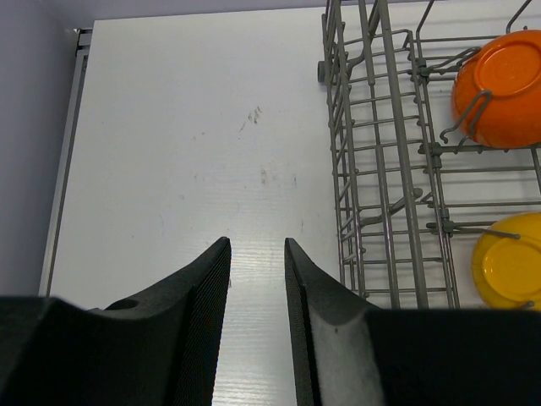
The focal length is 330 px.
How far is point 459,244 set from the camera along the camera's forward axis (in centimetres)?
36.7

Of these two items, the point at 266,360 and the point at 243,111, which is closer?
the point at 266,360

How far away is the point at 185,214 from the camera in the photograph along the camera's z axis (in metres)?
0.410

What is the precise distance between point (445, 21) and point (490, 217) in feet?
0.889

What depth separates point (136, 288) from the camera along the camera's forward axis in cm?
39.1

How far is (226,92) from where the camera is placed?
0.449m

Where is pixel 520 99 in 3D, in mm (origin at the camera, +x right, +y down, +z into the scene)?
(224, -94, 291)

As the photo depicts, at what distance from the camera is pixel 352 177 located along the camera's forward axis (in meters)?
0.245

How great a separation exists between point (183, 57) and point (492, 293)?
0.464 metres

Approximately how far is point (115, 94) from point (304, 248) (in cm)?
33.9

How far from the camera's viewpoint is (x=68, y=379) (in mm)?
38

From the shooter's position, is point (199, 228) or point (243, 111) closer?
point (199, 228)

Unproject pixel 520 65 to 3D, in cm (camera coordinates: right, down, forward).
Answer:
(22.5, -12.5, 29.3)

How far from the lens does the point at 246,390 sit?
35.4 cm

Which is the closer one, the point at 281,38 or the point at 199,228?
the point at 199,228

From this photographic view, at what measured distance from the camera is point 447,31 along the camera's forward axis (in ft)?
1.432

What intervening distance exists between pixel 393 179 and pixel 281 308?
20.2 centimetres
